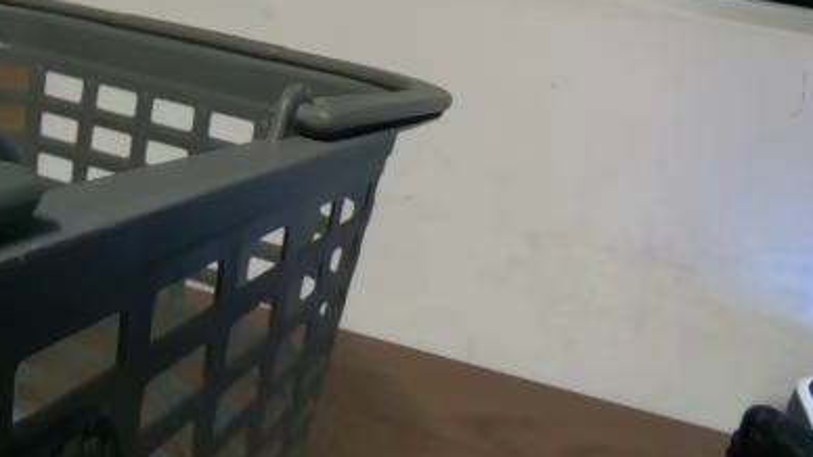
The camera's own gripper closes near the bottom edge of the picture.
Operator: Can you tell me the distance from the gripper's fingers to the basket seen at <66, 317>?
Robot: 5.0 cm
